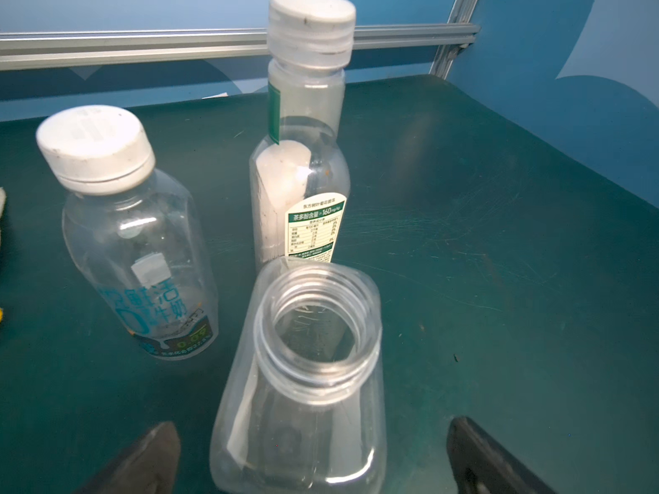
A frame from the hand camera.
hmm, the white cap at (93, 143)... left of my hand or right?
Left.
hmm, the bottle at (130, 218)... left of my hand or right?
Left.
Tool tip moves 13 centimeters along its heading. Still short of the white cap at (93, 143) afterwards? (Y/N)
N.
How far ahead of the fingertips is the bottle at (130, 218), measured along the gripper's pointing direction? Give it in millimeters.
Approx. 63 millimeters.
